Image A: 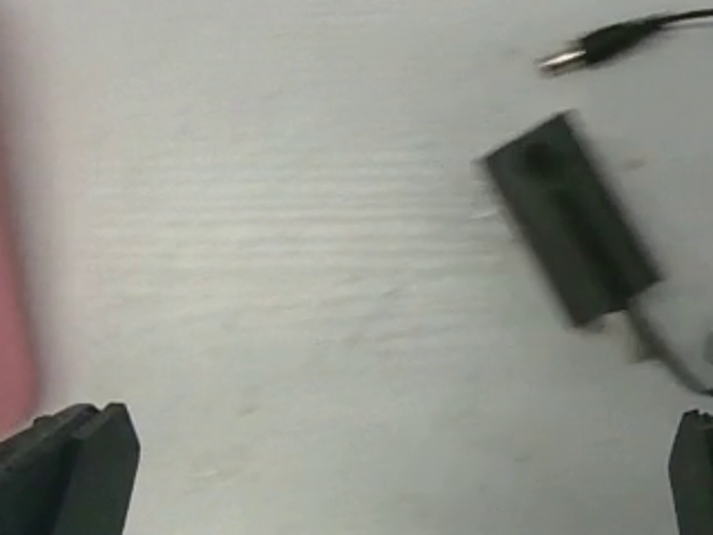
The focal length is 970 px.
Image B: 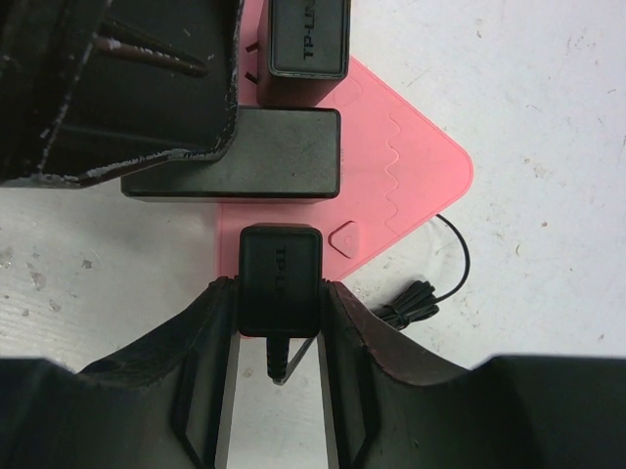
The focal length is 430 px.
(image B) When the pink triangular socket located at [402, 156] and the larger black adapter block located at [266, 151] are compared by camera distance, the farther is the pink triangular socket.
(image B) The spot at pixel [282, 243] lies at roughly 5 inches from the camera.
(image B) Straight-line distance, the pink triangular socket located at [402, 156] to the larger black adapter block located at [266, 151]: 3 inches.
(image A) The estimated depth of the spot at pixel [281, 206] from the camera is 11 inches.
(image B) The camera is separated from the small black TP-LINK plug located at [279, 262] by 5 inches.
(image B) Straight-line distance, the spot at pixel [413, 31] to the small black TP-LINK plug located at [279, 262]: 7 inches.
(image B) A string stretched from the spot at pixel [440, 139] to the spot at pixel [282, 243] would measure 4 inches.
